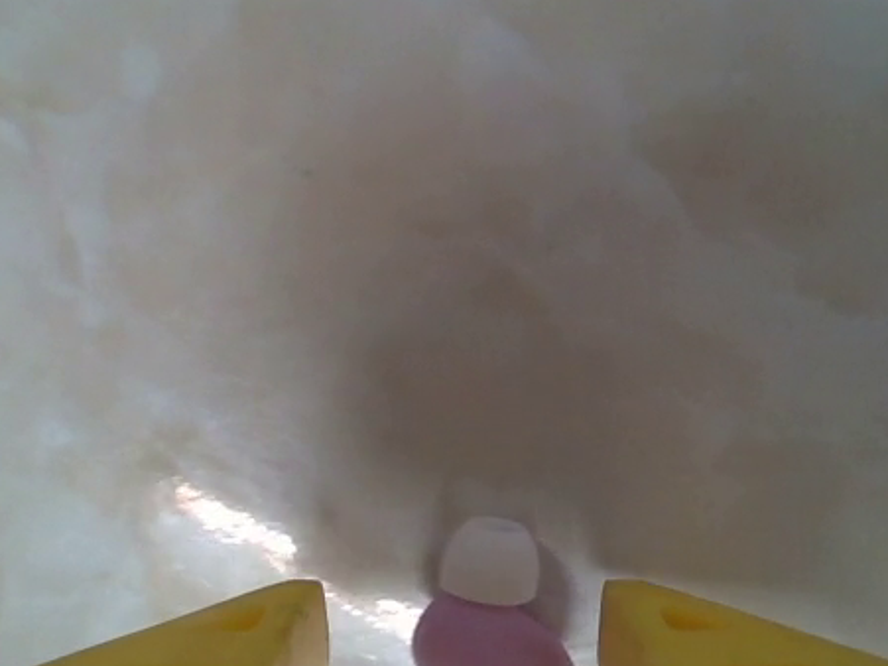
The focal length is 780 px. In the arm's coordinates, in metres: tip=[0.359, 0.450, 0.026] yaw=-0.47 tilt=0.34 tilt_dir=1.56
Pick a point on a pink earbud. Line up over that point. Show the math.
Pink earbud: pixel (493, 655)
Where the gripper would land: (469, 601)
Offset right in the picture ≈ 0.004 m
Offset up in the picture ≈ -0.005 m
Picture right, in the arm's axes = (cos(yaw), sin(yaw)) = (cos(-0.47), sin(-0.47)) = (0.892, -0.453)
Picture up, in the arm's axes = (-sin(yaw), cos(yaw)) = (0.453, 0.892)
Move = offset right * picture right + offset up * picture up = 0.004 * (0.892, -0.453) + (-0.005) * (0.453, 0.892) = (0.001, -0.006) m
Target = tip + move = (0.359, 0.450) + (0.001, -0.006) = (0.360, 0.444) m
Length of the move = sqrt(0.001^2 + (-0.006)^2) = 0.006 m
Lined up before the move (within 0.02 m)? 0.006 < 0.02, so yes
